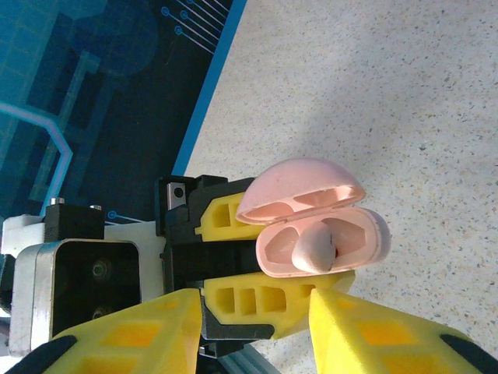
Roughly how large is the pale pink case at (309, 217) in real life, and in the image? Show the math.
Actual size ≈ 4.1 cm
Opposite edges: (282, 162), (336, 272)
Size in pixels = sqrt((336 - 282)^2 + (272 - 162)^2) = 123 px
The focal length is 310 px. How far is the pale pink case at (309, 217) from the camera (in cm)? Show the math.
Depth = focal length * actual size / size in pixels = 310 * 4.1 / 123 = 10.3 cm
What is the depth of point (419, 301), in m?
0.265
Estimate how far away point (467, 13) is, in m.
0.305
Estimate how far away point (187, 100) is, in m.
0.716
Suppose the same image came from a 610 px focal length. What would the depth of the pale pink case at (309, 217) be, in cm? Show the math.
Depth = focal length * actual size / size in pixels = 610 * 4.1 / 123 = 20.3 cm
